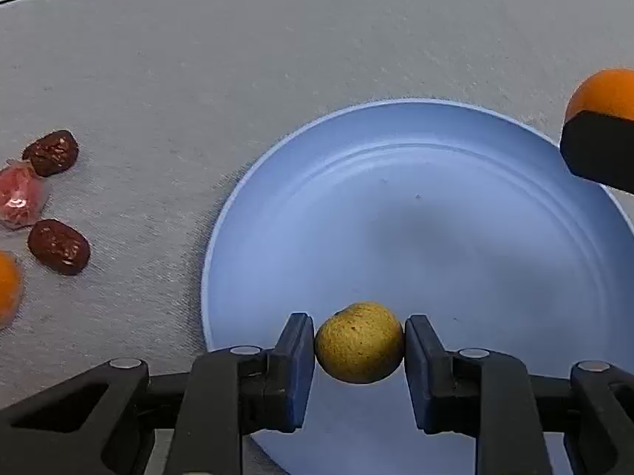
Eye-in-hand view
From the lens, the blue plate at (445, 212) is about 269 millimeters away.
From the lens, the small yellow-green fruit at (360, 342) is about 135 millimeters away.
The real-world width of the small yellow-green fruit at (360, 342) is close to 23 millimeters.
